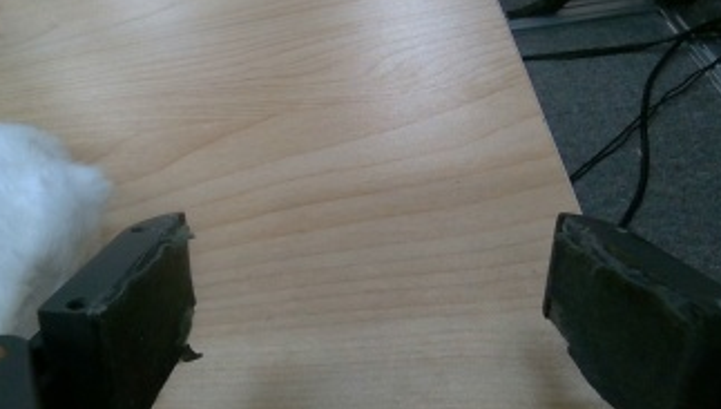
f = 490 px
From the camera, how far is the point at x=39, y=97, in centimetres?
Roughly 20.6 centimetres from the viewpoint.

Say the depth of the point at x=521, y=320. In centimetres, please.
About 11.8 centimetres from the camera.

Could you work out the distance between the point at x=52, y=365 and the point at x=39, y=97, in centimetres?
Just about 19.0 centimetres.

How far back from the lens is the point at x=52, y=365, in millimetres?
About 61 millimetres from the camera.

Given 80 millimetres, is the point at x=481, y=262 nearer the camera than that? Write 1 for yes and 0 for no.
0

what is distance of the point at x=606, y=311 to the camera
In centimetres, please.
Close to 7.8 centimetres.

